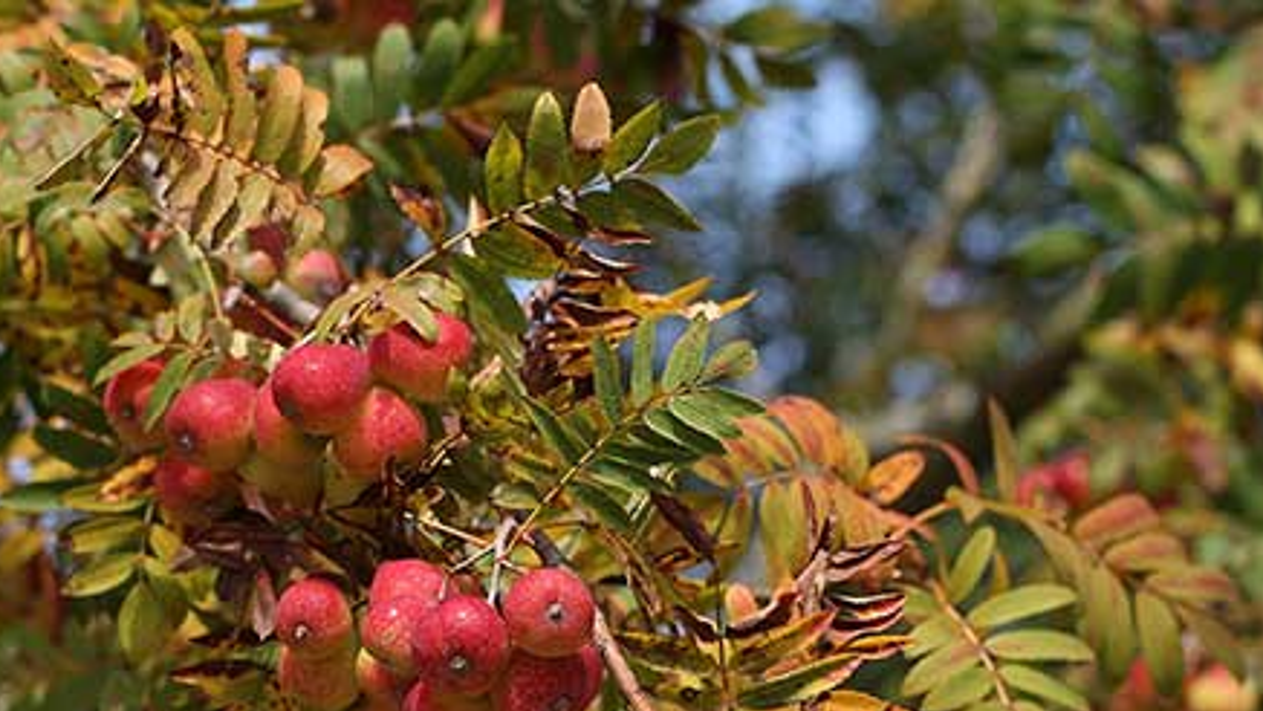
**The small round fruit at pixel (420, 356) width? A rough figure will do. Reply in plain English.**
I'd put it at 1in.

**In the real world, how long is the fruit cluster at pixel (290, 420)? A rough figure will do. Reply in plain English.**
Maybe 3in.

